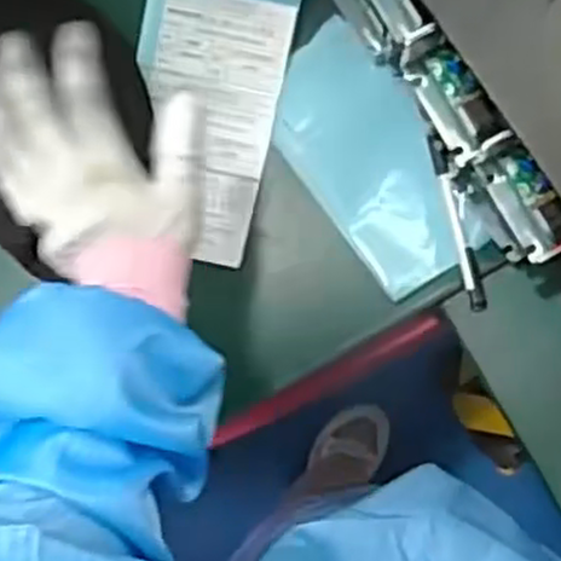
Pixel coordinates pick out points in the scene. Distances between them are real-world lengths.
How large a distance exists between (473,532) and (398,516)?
0.037 m

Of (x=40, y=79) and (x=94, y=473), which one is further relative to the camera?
(x=40, y=79)

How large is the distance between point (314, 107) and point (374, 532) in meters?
0.308

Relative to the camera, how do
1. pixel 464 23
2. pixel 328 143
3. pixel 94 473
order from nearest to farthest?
1. pixel 94 473
2. pixel 464 23
3. pixel 328 143

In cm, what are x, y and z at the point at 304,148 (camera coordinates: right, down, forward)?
(1.7, -8.9, 59.4)

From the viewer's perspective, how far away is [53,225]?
1.584 feet

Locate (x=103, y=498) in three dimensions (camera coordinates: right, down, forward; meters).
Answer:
(-0.074, 0.093, 0.397)

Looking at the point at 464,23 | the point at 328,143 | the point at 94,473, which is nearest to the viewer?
the point at 94,473

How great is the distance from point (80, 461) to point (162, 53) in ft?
1.023

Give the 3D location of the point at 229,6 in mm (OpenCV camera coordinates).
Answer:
(-33, -184, 600)

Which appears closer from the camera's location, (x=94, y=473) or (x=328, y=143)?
(x=94, y=473)

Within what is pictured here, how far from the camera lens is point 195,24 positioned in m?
0.604

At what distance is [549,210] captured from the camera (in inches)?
19.28

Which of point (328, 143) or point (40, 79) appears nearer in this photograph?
point (40, 79)

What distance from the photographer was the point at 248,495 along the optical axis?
1252 mm

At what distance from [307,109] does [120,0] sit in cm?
14.5

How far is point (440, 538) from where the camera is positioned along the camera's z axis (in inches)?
15.39

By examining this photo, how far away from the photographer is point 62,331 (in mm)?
407

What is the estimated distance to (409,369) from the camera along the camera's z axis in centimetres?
123.6

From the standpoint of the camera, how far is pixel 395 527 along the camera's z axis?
0.392 meters

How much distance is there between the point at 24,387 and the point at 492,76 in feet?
0.914

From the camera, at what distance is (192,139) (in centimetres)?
48.1

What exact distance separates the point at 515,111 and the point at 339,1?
0.616 feet
